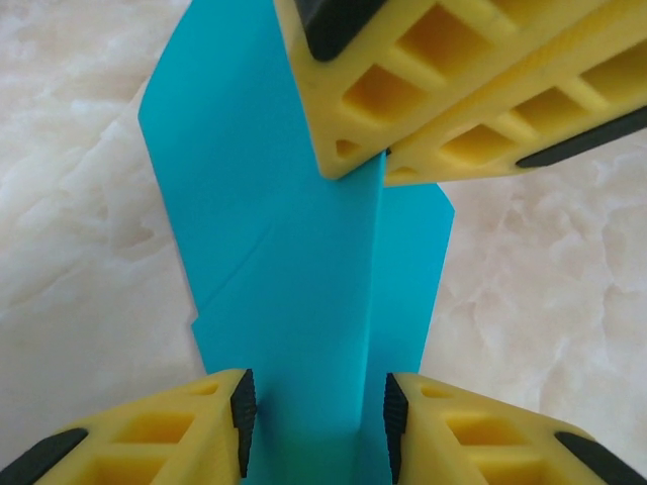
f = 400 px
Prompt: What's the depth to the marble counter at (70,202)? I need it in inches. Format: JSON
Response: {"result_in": 6.0}

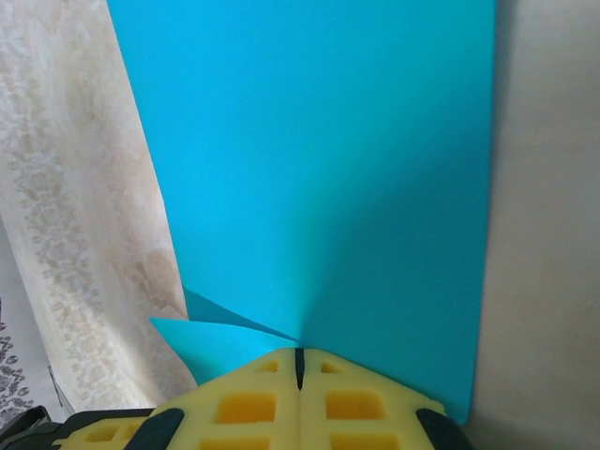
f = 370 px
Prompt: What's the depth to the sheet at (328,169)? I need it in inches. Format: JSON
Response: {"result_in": 2.9}

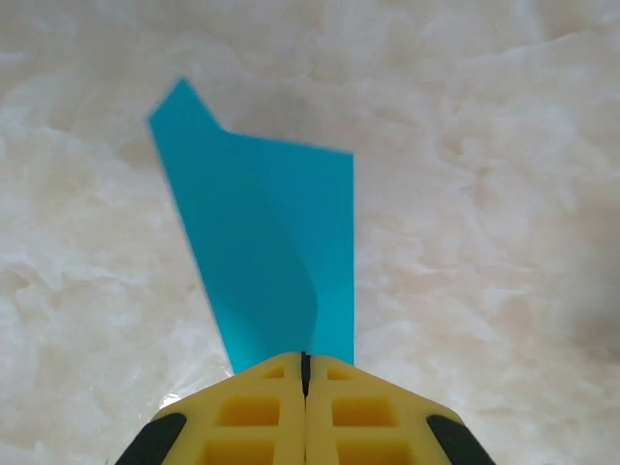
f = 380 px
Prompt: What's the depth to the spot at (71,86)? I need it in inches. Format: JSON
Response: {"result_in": 7.2}

